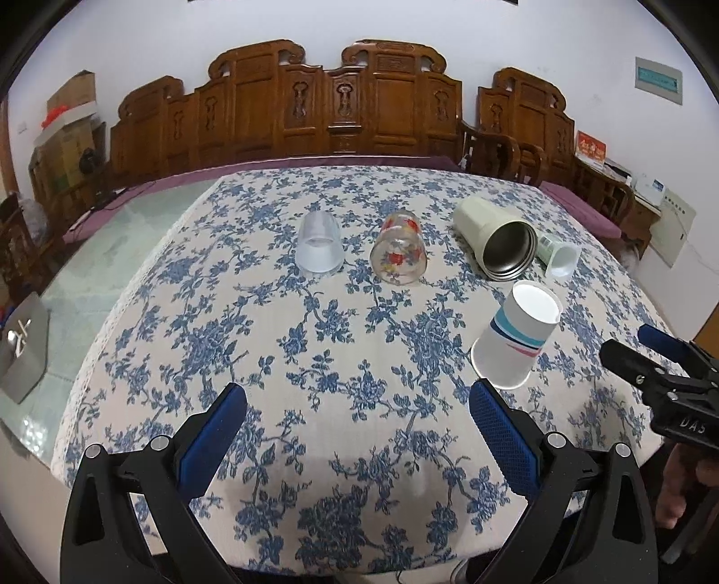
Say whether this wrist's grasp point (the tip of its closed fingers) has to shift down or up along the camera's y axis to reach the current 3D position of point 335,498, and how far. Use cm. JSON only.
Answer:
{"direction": "down", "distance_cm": 10.4}

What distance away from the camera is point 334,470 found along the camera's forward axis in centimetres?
17.9

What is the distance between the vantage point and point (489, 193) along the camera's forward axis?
605 millimetres

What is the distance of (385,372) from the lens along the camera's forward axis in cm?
24.3

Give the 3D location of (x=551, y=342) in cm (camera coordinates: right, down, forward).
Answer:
(22.8, 4.5, 26.7)

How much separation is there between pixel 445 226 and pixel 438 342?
26.0cm

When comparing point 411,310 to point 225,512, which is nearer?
point 225,512

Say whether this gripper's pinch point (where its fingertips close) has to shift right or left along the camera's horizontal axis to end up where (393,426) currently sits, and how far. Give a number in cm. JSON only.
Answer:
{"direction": "right", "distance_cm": 2.8}

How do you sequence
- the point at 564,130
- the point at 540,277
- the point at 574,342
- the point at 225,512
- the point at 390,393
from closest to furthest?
the point at 225,512 → the point at 390,393 → the point at 574,342 → the point at 540,277 → the point at 564,130

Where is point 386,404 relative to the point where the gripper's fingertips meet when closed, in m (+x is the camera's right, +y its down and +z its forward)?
(0.023, 0.048, 0.090)

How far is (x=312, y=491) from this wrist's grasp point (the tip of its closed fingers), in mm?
112

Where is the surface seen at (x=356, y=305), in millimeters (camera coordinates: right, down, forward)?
(-3, 0, 305)

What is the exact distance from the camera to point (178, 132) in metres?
1.053

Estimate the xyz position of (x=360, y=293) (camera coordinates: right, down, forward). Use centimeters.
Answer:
(0.2, -1.4, 31.9)

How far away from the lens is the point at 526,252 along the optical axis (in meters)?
0.332

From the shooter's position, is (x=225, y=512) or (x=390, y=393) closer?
(x=225, y=512)

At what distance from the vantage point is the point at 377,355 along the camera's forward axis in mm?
257

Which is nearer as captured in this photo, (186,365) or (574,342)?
(186,365)

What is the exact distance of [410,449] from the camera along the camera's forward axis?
0.190 meters

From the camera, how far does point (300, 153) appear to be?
47.12 inches

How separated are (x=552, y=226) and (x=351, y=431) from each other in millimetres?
621

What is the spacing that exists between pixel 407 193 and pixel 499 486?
1.795ft

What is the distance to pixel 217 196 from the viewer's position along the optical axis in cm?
54.6

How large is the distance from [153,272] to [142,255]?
0.092 m

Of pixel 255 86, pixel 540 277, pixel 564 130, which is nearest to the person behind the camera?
pixel 540 277

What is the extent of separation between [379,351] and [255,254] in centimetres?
23.5

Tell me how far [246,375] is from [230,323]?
2.88 inches
